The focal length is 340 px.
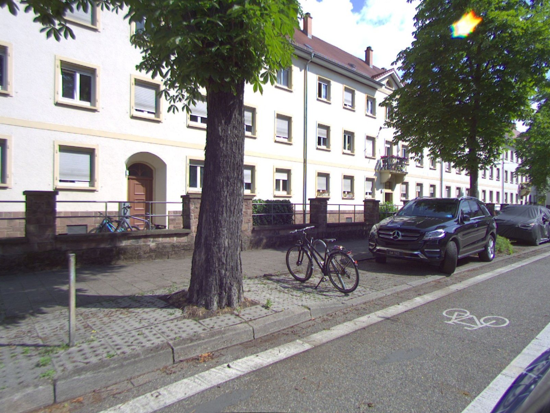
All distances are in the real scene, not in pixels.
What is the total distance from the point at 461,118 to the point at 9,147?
15903mm

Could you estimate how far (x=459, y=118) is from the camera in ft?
41.4

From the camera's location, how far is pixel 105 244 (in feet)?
24.9

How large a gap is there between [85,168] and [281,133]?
10694 mm

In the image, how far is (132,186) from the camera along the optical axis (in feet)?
47.8

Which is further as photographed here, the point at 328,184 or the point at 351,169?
the point at 351,169

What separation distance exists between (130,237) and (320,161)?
1568 centimetres

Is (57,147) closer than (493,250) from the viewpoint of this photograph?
No

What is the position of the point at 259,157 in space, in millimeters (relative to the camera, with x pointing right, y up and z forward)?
(-846, 2583, 18487)

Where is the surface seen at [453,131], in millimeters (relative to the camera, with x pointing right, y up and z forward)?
(6423, 2605, 12590)

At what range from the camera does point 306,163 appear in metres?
20.8

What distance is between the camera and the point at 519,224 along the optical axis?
14.6 m

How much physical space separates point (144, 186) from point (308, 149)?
34.0 ft

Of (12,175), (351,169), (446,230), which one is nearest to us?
(446,230)

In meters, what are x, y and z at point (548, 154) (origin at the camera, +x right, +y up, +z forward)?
(15.02, 2.76, 19.50)

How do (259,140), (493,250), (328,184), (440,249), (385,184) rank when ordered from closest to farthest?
(440,249)
(493,250)
(259,140)
(328,184)
(385,184)

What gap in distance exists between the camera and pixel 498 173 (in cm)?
4579

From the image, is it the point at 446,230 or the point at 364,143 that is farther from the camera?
the point at 364,143

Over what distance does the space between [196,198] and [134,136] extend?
12.3 feet

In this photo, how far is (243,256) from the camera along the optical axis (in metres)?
8.88

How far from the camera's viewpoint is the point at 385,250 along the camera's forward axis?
833 cm

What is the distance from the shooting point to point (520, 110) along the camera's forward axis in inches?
469

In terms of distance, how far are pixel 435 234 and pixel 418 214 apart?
1.28 metres
